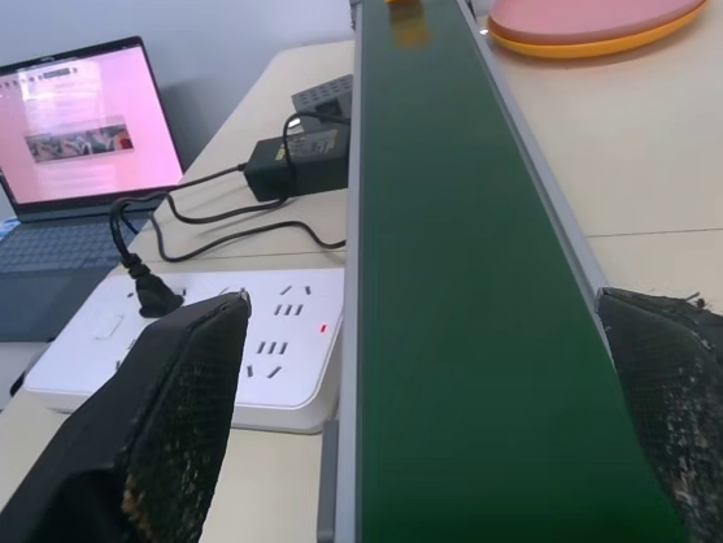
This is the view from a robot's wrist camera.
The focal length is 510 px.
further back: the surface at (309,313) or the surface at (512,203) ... surface at (309,313)
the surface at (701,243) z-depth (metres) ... 0.262
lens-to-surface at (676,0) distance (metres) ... 0.442
